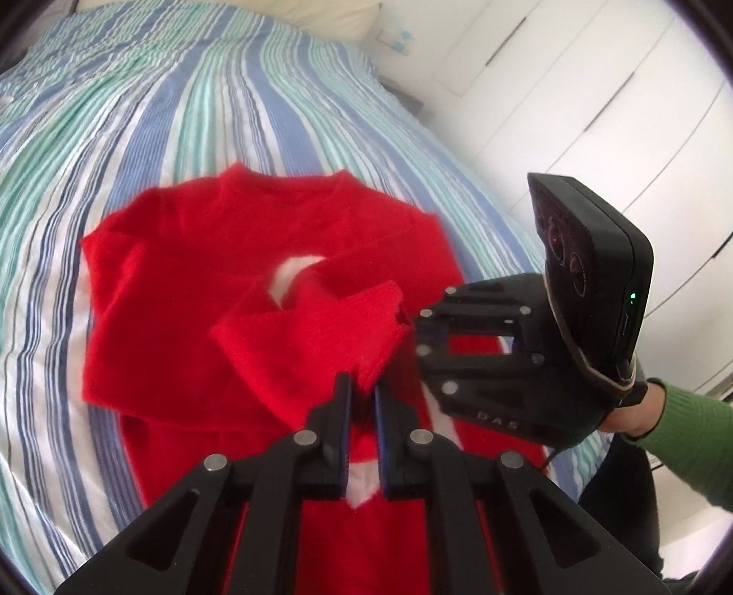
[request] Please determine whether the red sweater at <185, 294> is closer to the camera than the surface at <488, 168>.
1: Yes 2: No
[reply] 1
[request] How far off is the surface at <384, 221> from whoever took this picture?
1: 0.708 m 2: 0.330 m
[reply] 2
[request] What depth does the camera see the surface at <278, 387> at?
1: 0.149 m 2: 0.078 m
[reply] 1
